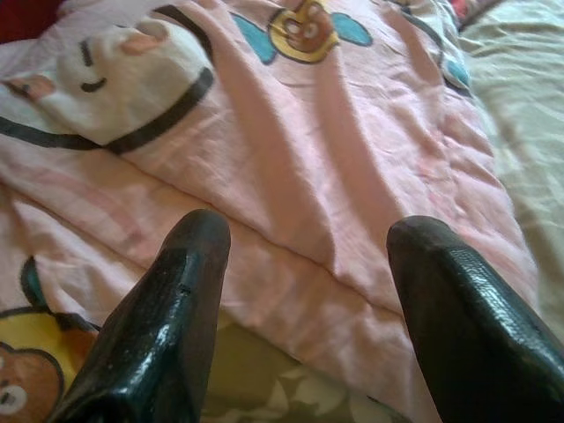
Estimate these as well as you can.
The z-distance from the camera to the spot at 270,198 is 224 mm.
Between the spot at 36,59 and the spot at 182,181, the one closer to the camera is the spot at 182,181.
Looking through the camera, the spot at 383,332 is about 208 mm away.
In the comparison between the spot at 230,59 and the spot at 25,218, the closer to the camera is the spot at 25,218.
The depth of the spot at 97,249 is 203 mm.
